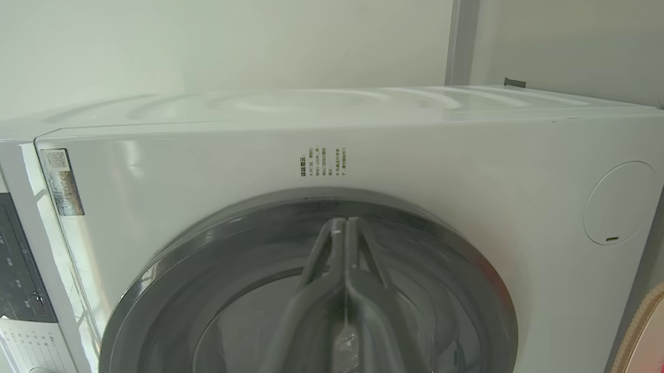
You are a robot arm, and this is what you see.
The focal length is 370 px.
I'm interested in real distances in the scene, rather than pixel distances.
The spot at pixel 84,277 and the spot at pixel 222,280: distance? Use a full sentence.
The real-world distance between the spot at pixel 84,277 and the spot at pixel 222,280 is approximately 158mm.
I want the depth gap: how far behind the spot at pixel 259,224 is the spot at pixel 648,1? Use a full sentence.
Seen from the camera, the spot at pixel 648,1 lies further off than the spot at pixel 259,224 by about 103mm.
What's the z-distance of the spot at pixel 84,277 from the camera? Use a full sentence.
The spot at pixel 84,277 is at a depth of 420mm.
Measure the straight-line distance from the spot at pixel 453,370 to the spot at pixel 252,254. Use a full sentence.
The real-world distance between the spot at pixel 453,370 and the spot at pixel 252,254 is approximately 303mm.
